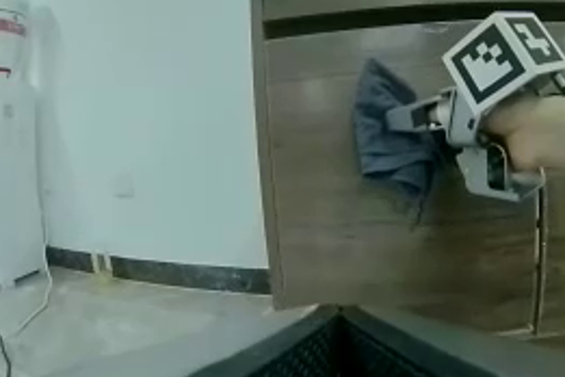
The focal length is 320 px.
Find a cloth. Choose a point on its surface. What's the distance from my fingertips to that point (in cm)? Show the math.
Where the fingertips would meet: pixel (351, 299), depth ≈ 11.0 cm
Cloth: pixel (405, 161), depth ≈ 36.4 cm
Ahead = object depth - fingertip depth = 36.4 - 11.0 = 25.4 cm
Right of the fingertips ≈ 7.9 cm
Down from the fingertips ≈ -3.9 cm
Total distance = sqrt(ahead^2 + right^2 + down^2) = sqrt(25.4^2 + 7.9^2 + (-3.9)^2) = 26.9 cm
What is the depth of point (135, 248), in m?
1.090
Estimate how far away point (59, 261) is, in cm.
115.1
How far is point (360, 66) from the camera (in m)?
0.423
